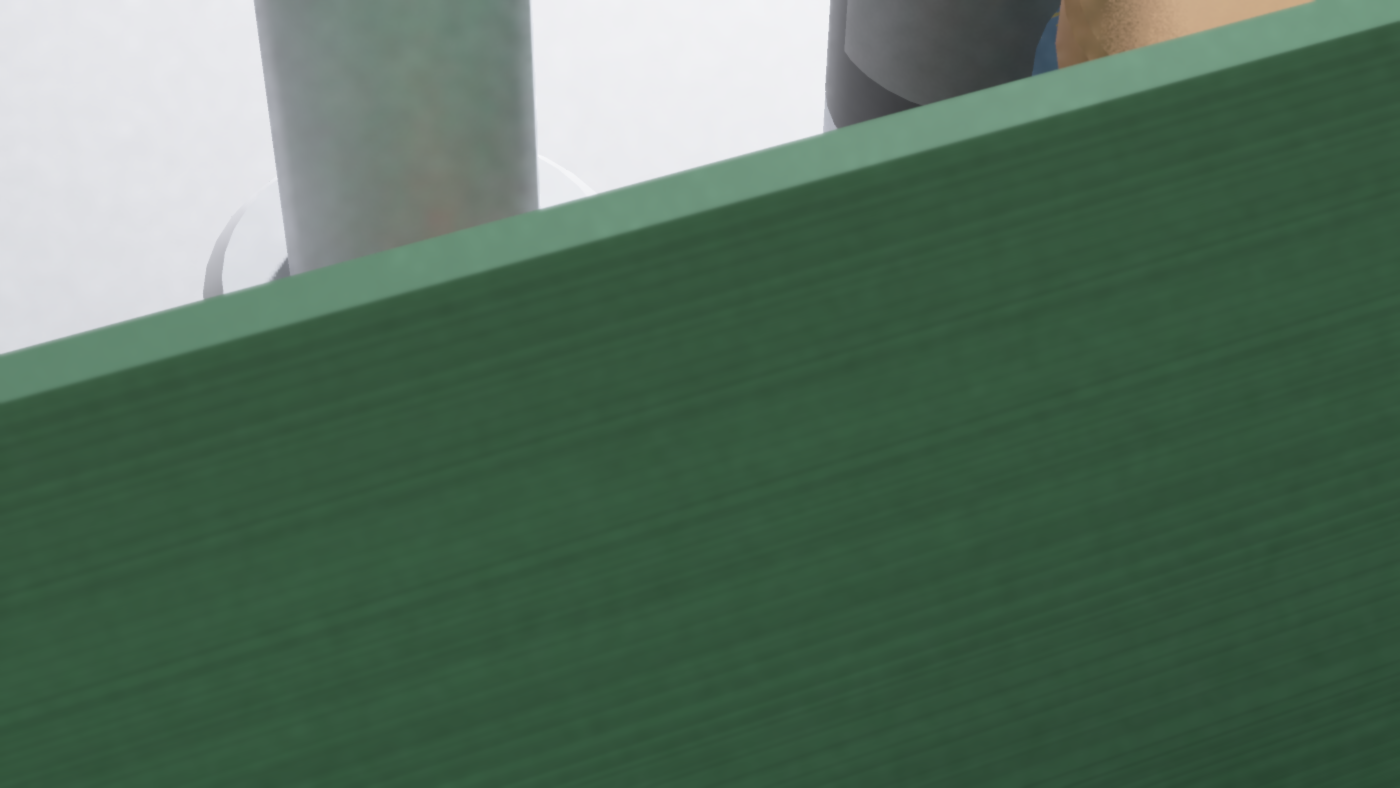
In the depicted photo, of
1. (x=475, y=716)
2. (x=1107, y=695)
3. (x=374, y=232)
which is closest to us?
(x=475, y=716)

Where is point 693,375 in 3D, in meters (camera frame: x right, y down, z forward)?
(-0.001, -0.002, 0.314)

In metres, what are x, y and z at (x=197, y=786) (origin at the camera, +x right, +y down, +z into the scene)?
(-0.058, 0.045, 0.333)

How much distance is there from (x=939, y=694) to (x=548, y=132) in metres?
0.271

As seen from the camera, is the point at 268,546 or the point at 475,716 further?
the point at 475,716

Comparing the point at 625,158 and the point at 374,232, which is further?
the point at 625,158

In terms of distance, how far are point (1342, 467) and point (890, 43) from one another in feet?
0.596

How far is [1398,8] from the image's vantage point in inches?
12.54

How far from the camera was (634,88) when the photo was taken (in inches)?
24.99

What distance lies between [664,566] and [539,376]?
0.134 ft

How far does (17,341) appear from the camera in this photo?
22.93 inches

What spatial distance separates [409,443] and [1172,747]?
0.154 m

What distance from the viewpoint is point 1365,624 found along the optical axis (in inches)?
16.14

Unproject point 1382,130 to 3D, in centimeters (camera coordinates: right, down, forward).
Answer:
(7.7, -3.0, 33.0)

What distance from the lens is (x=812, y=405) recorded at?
326 mm

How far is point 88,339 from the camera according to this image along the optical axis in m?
0.283

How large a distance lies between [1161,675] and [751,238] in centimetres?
12.5

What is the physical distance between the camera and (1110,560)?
0.373 m

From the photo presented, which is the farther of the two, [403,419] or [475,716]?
[475,716]

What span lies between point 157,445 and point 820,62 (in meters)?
0.369

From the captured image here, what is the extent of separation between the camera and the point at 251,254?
0.550 m

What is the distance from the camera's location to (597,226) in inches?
11.59

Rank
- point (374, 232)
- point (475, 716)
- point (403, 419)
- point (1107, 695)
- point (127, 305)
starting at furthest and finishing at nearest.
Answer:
point (127, 305), point (374, 232), point (1107, 695), point (475, 716), point (403, 419)
